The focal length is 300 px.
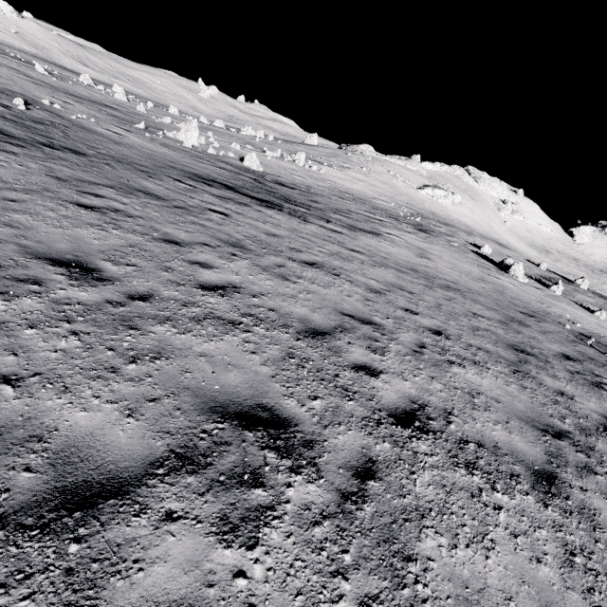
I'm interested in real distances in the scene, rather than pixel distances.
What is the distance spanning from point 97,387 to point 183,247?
14.9 ft

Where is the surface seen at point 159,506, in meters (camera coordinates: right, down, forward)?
(-1.18, 1.67, 2.49)

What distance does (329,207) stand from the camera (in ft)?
73.6

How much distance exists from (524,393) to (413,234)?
20514 mm

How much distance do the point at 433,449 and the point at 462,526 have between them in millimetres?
988

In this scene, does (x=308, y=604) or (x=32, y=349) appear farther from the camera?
(x=32, y=349)

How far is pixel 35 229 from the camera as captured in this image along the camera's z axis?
5543mm

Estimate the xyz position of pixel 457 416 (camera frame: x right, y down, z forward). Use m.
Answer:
(2.57, 1.89, 5.07)

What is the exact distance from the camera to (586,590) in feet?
10.5

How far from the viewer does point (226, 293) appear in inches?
233

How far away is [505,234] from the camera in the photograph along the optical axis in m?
72.8

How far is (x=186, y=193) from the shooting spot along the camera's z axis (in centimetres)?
1155

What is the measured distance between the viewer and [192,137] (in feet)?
84.7

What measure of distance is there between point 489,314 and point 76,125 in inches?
834

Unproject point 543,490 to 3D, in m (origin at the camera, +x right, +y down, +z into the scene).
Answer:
(3.38, 2.64, 4.27)

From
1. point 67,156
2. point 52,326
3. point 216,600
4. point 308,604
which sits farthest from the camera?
point 67,156

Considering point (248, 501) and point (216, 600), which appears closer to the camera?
point (216, 600)

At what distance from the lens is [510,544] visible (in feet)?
11.0

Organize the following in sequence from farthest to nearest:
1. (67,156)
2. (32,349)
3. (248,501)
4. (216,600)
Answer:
1. (67,156)
2. (32,349)
3. (248,501)
4. (216,600)

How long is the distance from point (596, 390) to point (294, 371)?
9.37 m

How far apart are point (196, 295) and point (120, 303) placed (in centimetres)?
125

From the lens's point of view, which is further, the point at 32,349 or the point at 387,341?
the point at 387,341

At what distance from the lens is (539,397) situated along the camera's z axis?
6793 millimetres
